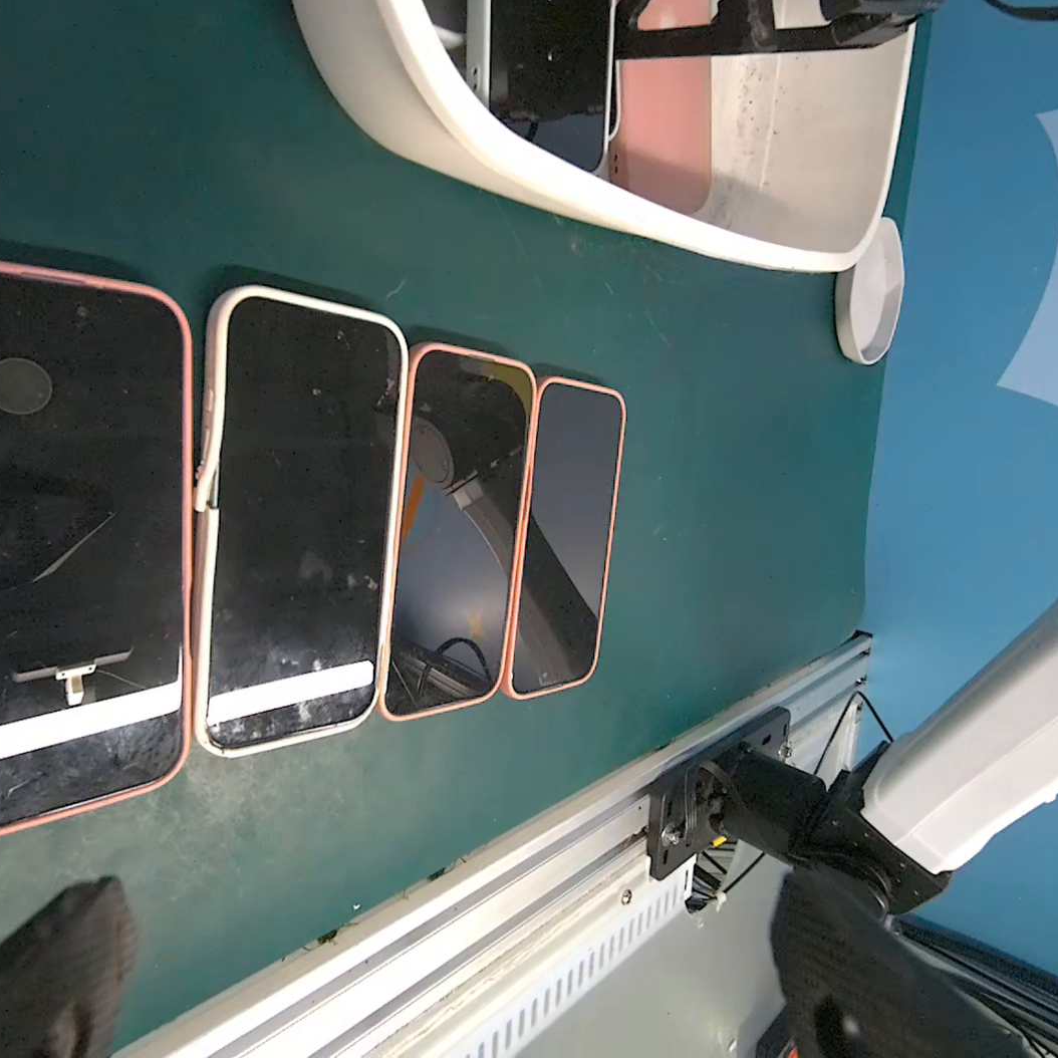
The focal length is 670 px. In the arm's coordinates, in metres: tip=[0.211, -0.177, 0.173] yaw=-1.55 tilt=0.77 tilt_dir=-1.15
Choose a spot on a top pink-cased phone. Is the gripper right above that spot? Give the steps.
Top pink-cased phone: pixel (664, 144)
Where the gripper would land: (124, 594)
Offset right in the image ≈ 0.281 m
Offset up in the image ≈ 0.168 m
Image right, in the arm's axes = (cos(yaw), sin(yaw)) = (cos(-1.55), sin(-1.55)) = (0.021, -1.000)
Image up, in the arm's axes = (-sin(yaw), cos(yaw)) = (1.000, 0.021)
Move = offset right × image right + offset up × image up = 0.281 × (0.021, -1.000) + 0.168 × (1.000, 0.021) = (0.174, -0.277) m
Target = tip + move = (0.211, -0.177) + (0.174, -0.277) = (0.385, -0.454) m
Distance to move = √(0.174² + (-0.277)²) = 0.327 m
Lined up (within 0.02 m)? 0.327 ≥ 0.02, so no
